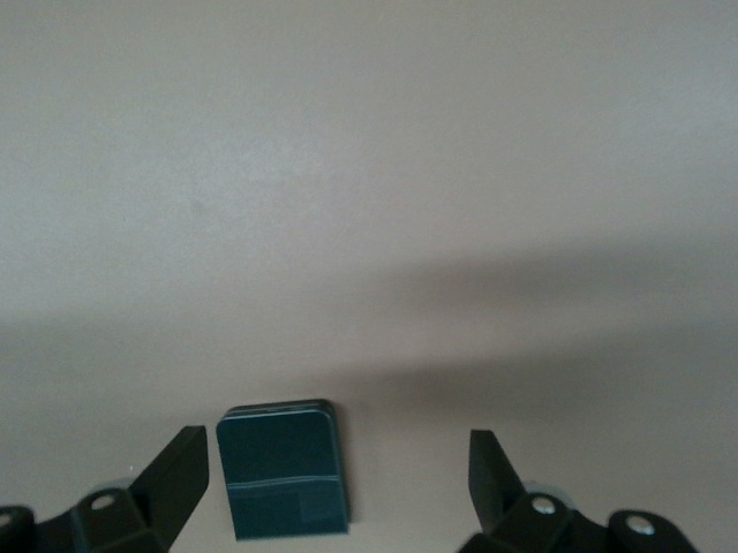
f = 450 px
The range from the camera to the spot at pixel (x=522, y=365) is 266 mm.
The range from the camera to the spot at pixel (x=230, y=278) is 272 mm.
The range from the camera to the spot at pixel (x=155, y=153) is 266 mm.
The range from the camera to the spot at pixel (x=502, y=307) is 263 mm.
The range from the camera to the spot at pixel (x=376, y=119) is 255 mm.
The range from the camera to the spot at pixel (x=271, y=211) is 266 mm.
